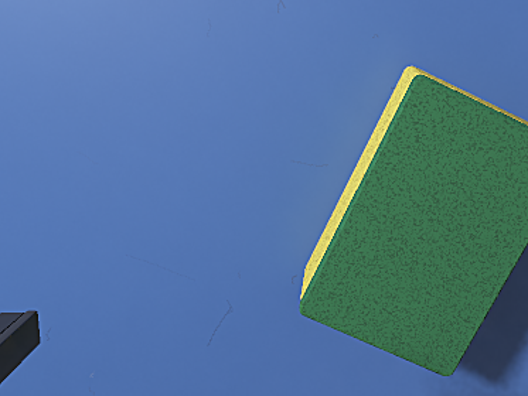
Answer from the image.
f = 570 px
depth of the sponge at 432,222
=> 21 cm
From the wrist cam's point of view, where is the spot at pixel 102,382 relative to the gripper's aim, horizontally and vertically?
=> 10 cm left, then 10 cm down
Estimate how far the sponge at 432,222 sits to the left or right of the gripper tips.
=> 4 cm right
Is the spot at pixel 406,177 positioned to the left or right of the gripper in this frame?
=> right
How should the jaws travel relative to themselves to get to the spot at pixel 176,362?
=> 6 cm left, then 9 cm down, then 13 cm forward
